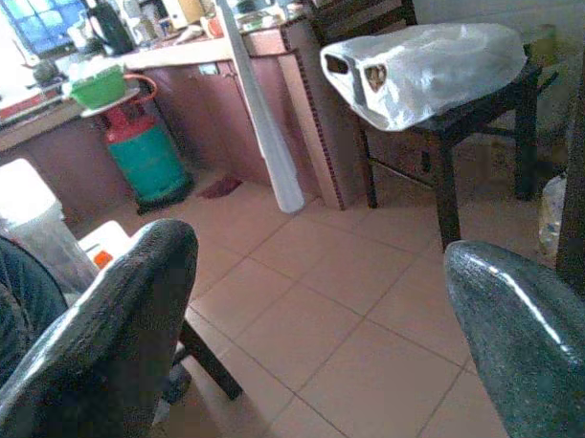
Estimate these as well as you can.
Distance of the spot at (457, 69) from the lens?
~36.0 in.
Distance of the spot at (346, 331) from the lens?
~41.1 in.
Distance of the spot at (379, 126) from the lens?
~38.8 in.
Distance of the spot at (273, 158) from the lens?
~56.7 in.
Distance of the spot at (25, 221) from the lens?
~23.1 in.
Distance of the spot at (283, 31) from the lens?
~44.6 in.
